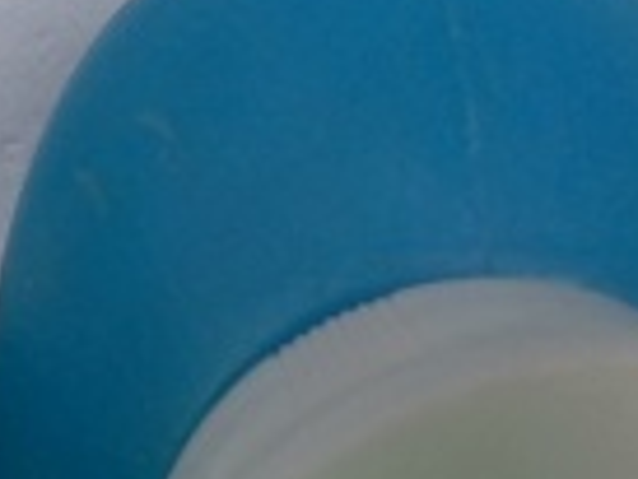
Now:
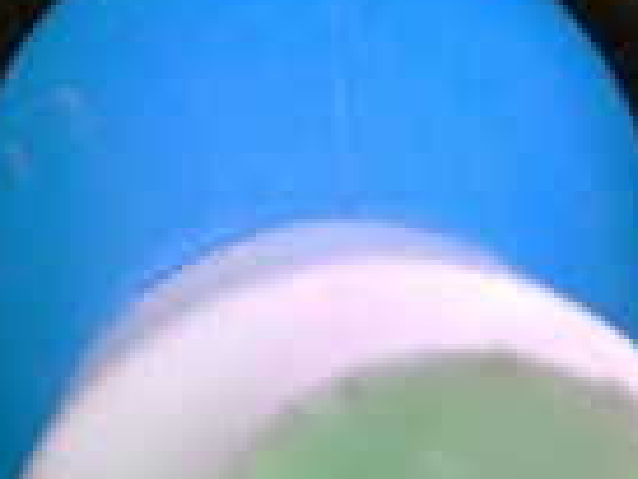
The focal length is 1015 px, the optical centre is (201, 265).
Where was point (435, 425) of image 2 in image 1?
moved
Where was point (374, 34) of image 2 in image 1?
moved
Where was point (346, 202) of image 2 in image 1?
moved
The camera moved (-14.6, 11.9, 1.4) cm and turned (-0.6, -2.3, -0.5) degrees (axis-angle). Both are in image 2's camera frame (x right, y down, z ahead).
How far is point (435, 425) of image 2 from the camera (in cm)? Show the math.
In image 1: it moved, so can't triangulate
Depth: about 5.3 cm
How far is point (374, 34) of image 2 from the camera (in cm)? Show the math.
In image 1: it moved, so can't triangulate
Depth: about 7.5 cm
